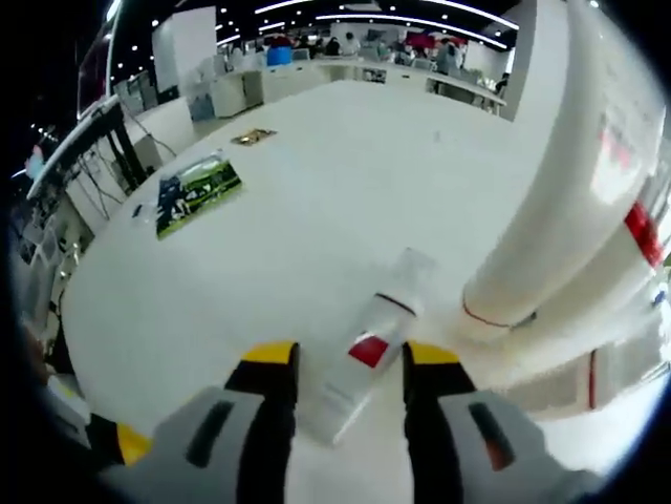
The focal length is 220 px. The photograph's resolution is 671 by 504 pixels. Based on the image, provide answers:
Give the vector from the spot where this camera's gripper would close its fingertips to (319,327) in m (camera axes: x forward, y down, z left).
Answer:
(0.005, -0.004, 0.029)

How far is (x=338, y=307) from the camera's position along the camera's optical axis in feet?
0.464

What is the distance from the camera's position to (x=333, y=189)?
221 millimetres

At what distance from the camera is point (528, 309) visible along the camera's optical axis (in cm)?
7.7

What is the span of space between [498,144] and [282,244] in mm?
499

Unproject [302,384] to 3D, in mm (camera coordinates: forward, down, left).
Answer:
(108, 81, 26)

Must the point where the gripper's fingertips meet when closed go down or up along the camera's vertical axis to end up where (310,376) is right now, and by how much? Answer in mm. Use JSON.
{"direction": "down", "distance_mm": 21}

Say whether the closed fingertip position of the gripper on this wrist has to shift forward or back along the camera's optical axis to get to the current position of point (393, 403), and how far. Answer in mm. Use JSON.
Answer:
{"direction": "back", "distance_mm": 26}

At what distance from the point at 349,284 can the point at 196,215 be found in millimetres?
179

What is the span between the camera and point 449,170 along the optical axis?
0.852ft

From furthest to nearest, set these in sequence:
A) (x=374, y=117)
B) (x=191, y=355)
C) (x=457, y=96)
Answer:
(x=457, y=96) → (x=374, y=117) → (x=191, y=355)

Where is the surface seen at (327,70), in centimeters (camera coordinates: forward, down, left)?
(193.7, -202.4, 22.5)

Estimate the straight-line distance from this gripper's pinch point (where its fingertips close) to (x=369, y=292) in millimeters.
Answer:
32

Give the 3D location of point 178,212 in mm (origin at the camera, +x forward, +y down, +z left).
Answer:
(195, -38, 193)

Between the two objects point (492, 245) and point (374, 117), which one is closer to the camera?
point (492, 245)

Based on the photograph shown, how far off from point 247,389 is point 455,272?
0.526ft

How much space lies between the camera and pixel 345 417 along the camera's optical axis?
9.5 centimetres

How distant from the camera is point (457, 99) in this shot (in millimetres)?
2108

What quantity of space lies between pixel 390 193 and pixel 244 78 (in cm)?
367.2

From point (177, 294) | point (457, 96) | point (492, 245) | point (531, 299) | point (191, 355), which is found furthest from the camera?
point (457, 96)

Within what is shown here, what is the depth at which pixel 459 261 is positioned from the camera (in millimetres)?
166

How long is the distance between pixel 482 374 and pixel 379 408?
0.241ft

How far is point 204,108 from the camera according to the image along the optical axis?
2571mm

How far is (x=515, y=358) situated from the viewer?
0.104 metres

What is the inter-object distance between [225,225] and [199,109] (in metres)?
4.110

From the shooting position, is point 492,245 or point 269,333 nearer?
point 269,333

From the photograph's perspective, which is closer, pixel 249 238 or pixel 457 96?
pixel 249 238
